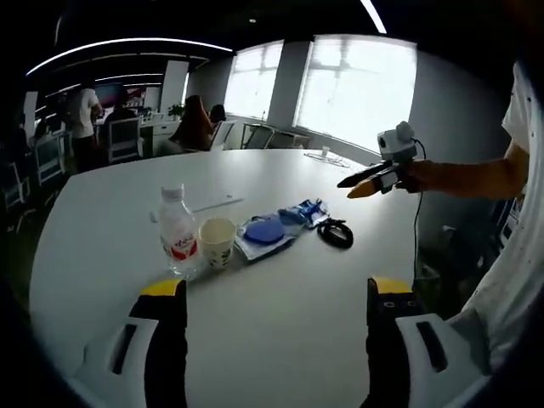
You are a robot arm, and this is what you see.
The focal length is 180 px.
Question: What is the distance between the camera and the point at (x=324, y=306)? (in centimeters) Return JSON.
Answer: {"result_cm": 28}

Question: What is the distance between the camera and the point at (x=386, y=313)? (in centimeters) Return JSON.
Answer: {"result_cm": 6}

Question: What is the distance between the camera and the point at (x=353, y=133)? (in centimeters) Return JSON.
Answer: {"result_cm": 223}

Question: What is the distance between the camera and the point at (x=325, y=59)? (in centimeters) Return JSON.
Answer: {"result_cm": 210}

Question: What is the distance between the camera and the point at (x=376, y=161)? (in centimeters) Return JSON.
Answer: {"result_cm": 207}

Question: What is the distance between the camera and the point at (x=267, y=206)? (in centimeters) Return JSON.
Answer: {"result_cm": 57}

